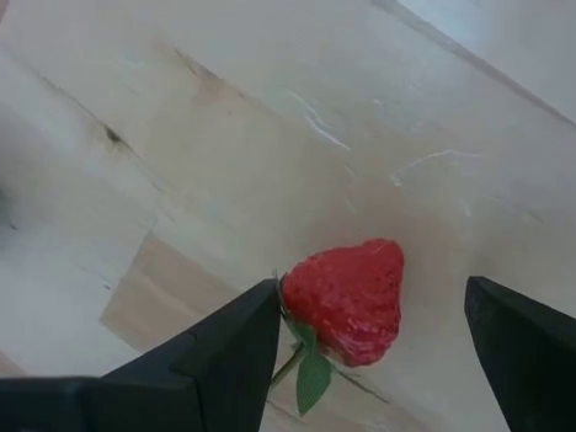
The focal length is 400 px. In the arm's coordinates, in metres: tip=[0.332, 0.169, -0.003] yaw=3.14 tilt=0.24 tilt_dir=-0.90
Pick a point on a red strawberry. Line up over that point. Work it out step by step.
Red strawberry: at (341, 287)
Going straight down, the gripper lands at: (374, 291)
Offset right in the picture ≈ -0.007 m
Offset up in the picture ≈ 0.006 m
Picture right, in the arm's axes = (cos(yaw), sin(yaw)) = (cos(3.14), sin(3.14)) = (-1.000, 0.002)
Picture up, in the arm's axes = (-sin(yaw), cos(yaw)) = (-0.002, -1.000)
Move = offset right * picture right + offset up * picture up = -0.007 * (-1.000, 0.002) + 0.006 * (-0.002, -1.000) = (0.007, -0.006) m
Target = tip + move = (0.332, 0.169) + (0.007, -0.006) = (0.339, 0.163) m
Length of the move = sqrt(0.007^2 + (-0.006)^2) = 0.009 m
Already lined up (within 0.02 m)? 0.009 < 0.02, so yes
